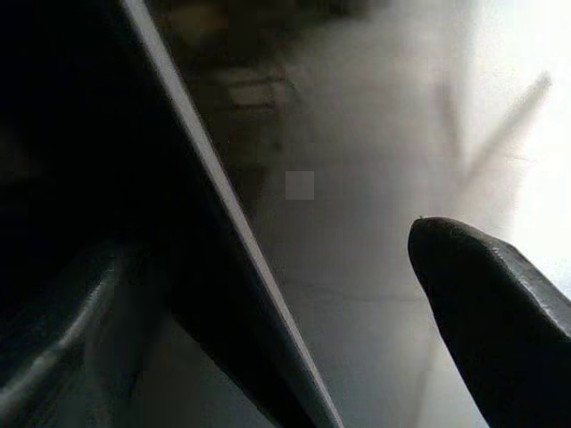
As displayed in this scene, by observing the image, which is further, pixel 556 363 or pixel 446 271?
pixel 446 271

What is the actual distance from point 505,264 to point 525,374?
0.019 meters

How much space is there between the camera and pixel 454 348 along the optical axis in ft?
0.280

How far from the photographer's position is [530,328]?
0.203 ft

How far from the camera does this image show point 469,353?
3.04 inches

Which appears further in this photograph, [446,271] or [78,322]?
[446,271]

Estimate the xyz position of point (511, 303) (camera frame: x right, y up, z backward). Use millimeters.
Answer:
(41, -17, -66)

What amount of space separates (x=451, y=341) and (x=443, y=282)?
0.014 m

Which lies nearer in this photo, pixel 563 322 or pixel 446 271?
pixel 563 322

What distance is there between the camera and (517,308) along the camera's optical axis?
6.4 cm

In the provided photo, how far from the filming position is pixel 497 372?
0.227 feet

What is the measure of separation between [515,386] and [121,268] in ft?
0.252

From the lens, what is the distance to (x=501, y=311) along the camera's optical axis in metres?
0.068

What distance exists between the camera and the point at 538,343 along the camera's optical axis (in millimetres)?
61

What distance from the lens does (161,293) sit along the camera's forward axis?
8.9cm

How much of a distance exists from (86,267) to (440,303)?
0.081 metres

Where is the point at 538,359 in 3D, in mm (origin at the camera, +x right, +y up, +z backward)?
(43, -25, -61)

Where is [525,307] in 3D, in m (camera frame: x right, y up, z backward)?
(0.042, -0.017, -0.063)

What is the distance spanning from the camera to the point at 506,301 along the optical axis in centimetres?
6.7
